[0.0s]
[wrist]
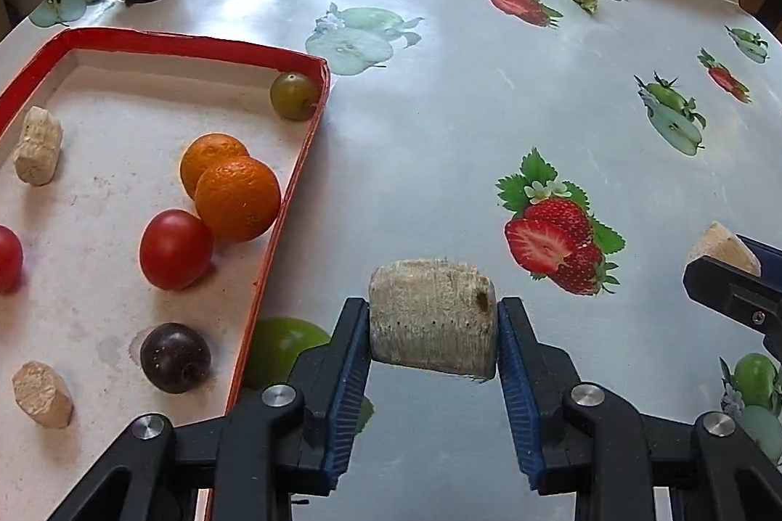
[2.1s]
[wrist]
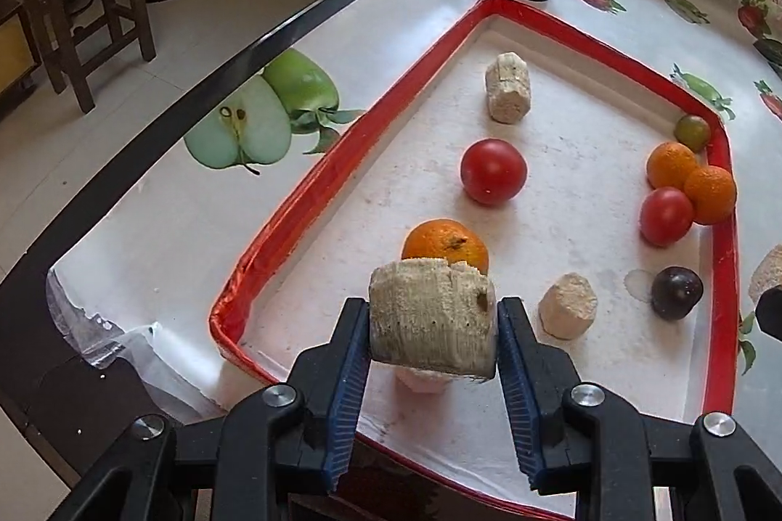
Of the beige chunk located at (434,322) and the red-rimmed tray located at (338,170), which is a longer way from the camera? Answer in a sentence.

Of the beige chunk located at (434,322) and the red-rimmed tray located at (338,170), the one with the larger depth is the red-rimmed tray.

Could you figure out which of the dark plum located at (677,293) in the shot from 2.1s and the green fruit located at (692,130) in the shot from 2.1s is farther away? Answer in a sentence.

Checking the dark plum located at (677,293) in the shot from 2.1s against the green fruit located at (692,130) in the shot from 2.1s, the farther from the camera turns out to be the green fruit.

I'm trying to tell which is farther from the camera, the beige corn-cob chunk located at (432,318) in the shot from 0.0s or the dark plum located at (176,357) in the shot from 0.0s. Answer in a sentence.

When the beige corn-cob chunk located at (432,318) in the shot from 0.0s and the dark plum located at (176,357) in the shot from 0.0s are compared by camera distance, the farther is the dark plum.

